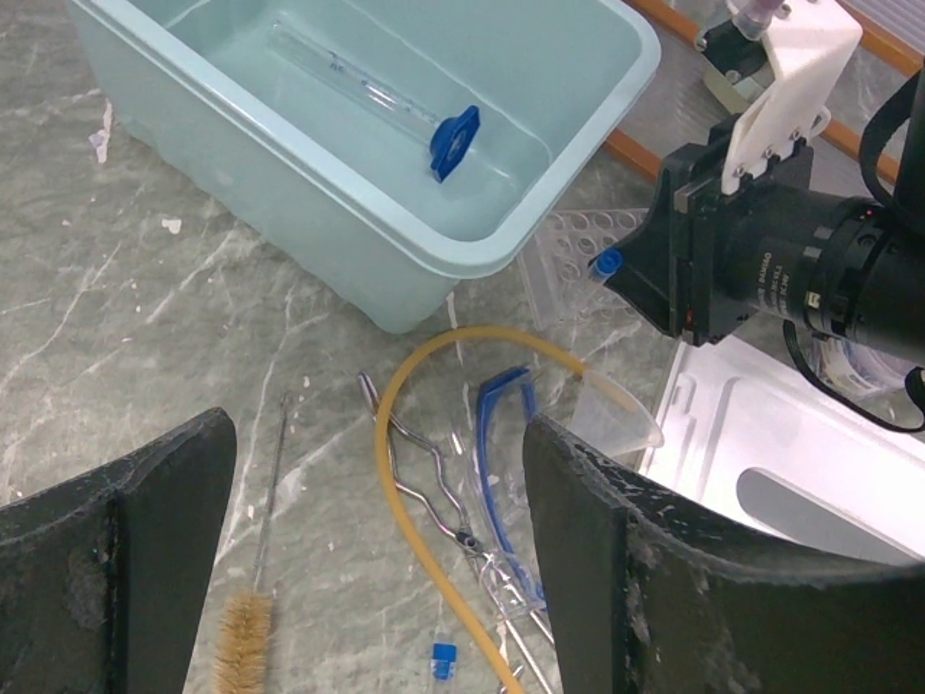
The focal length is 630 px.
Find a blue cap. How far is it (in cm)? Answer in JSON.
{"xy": [457, 129], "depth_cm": 42.3}
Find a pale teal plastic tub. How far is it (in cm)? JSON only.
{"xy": [312, 169], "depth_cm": 26.7}
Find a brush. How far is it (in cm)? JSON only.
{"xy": [249, 635], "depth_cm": 31.0}
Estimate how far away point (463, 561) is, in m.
0.36
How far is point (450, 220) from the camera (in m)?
0.44
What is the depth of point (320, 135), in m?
0.45
